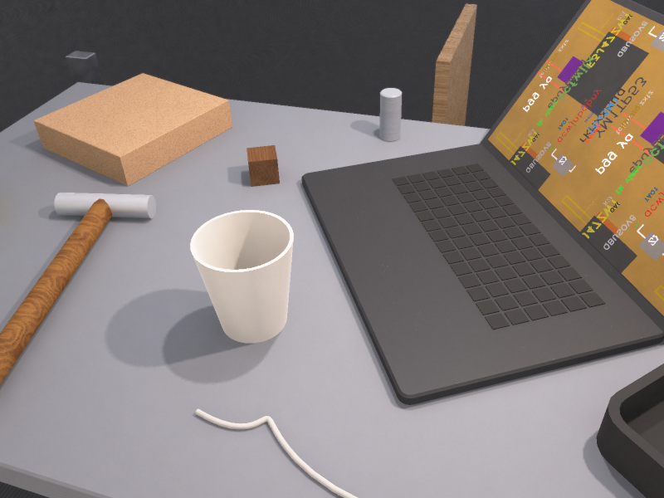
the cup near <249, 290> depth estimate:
519 mm
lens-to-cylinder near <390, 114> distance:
830 mm
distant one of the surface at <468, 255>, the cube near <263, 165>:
the cube near <263, 165>
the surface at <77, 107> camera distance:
878 mm
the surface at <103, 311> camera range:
610 mm
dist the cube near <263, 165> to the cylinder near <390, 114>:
188 mm
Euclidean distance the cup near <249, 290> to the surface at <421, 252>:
204 mm
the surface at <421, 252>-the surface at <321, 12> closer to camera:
the surface at <421, 252>
